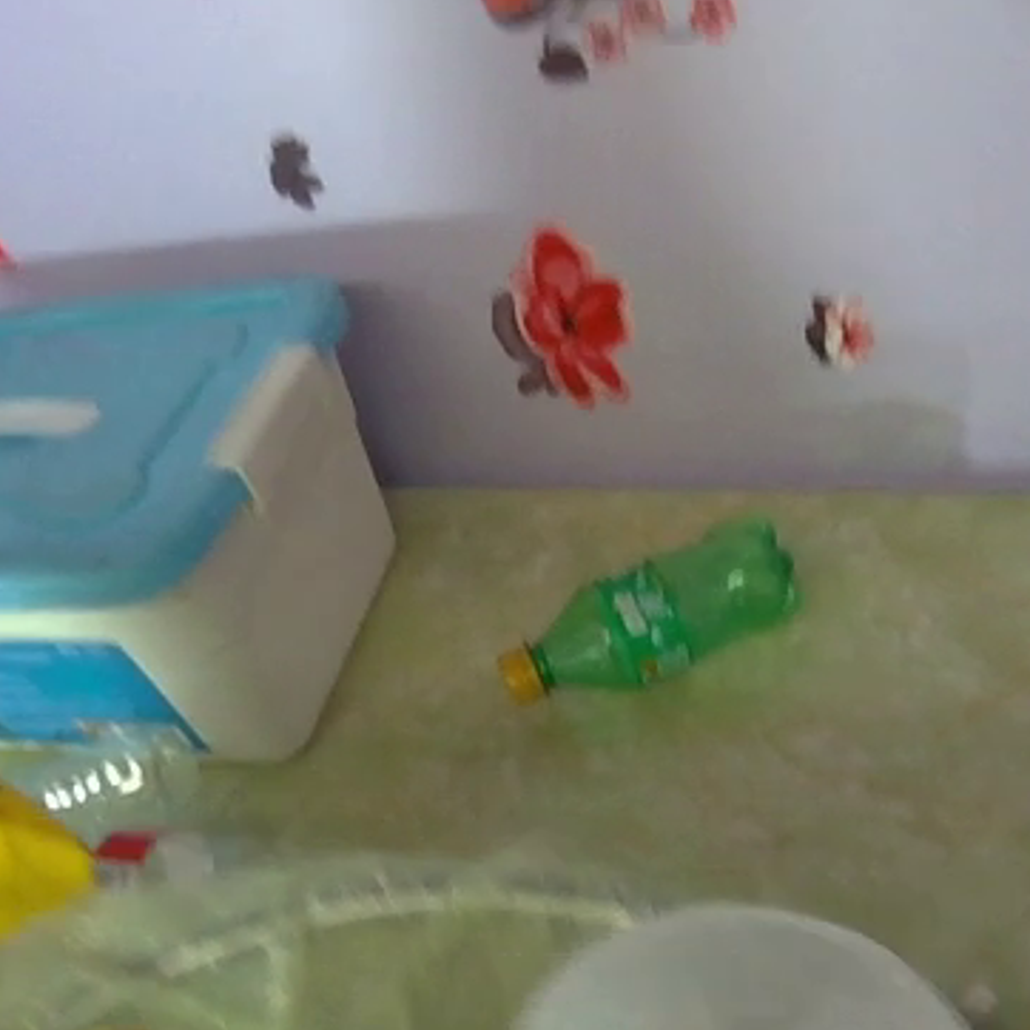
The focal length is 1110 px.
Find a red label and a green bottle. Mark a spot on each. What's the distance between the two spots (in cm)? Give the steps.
Red label: pixel (126, 849), depth ≈ 52.9 cm
Green bottle: pixel (652, 616), depth ≈ 55.6 cm
Difference in the image plane ≈ 27.8 cm
Depth difference = 55.6 - 52.9 = 2.7 cm
Straight-line distance = √(difference in the image plane² + depth difference²) = √(27.8² + 2.7²) = 27.9 cm
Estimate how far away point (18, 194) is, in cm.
68.9
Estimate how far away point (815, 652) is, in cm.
58.5
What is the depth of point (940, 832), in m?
0.50
